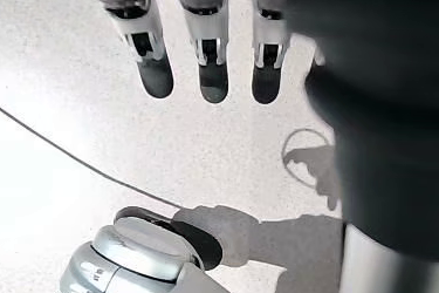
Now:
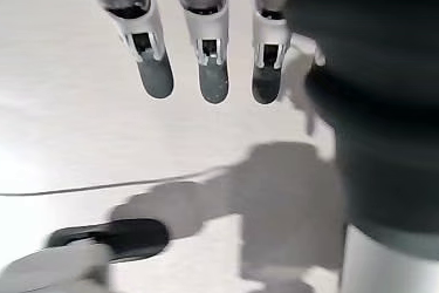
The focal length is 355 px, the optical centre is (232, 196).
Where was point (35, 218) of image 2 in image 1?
[109, 190]
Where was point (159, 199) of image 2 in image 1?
[218, 217]
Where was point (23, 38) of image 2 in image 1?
[167, 41]
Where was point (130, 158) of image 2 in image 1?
[209, 171]
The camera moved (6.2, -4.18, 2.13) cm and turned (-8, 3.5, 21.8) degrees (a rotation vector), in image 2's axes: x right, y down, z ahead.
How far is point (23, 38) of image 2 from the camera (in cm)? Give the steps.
Match in image 1: (167, 41)
Lens distortion: too large to triangulate
Estimated depth ≈ 55.7 cm
